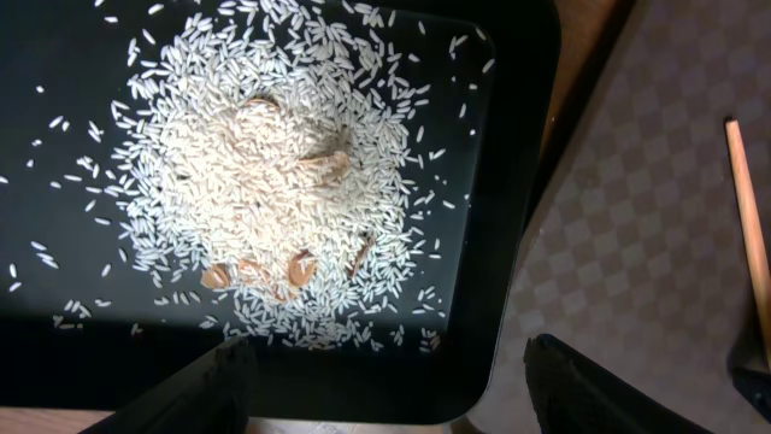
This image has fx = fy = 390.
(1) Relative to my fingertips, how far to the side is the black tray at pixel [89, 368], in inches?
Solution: About 5.4 inches left.
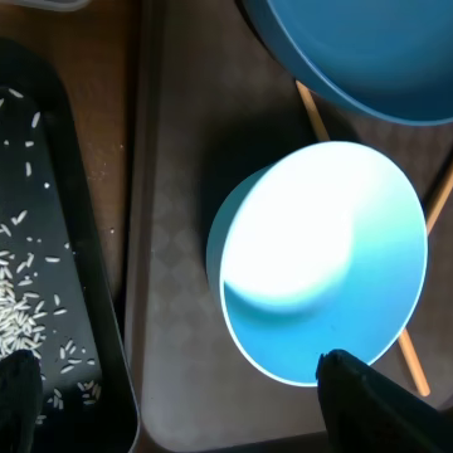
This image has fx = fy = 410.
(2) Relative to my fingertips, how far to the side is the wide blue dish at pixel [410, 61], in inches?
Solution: About 5.5 inches right.
